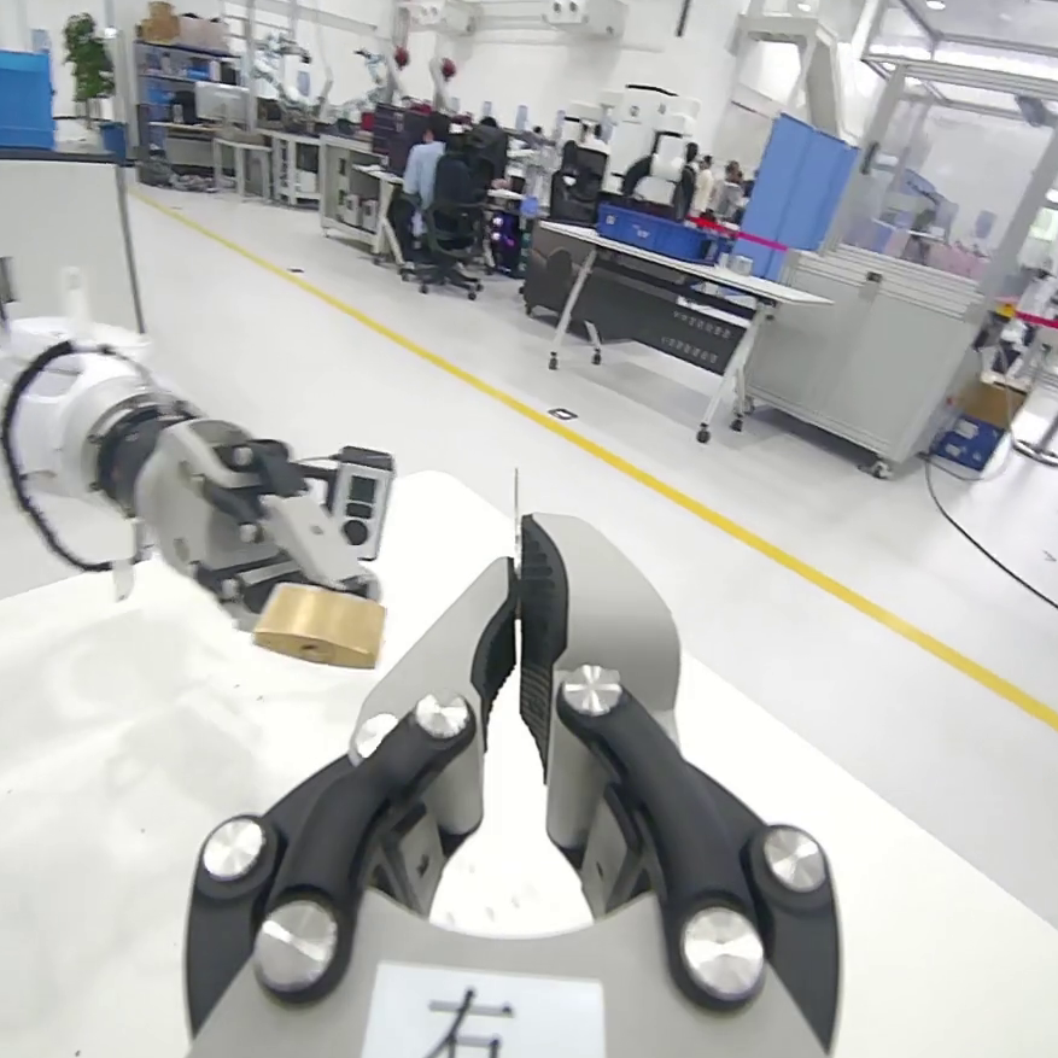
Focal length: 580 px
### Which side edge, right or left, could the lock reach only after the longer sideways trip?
right

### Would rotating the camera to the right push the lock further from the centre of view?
yes

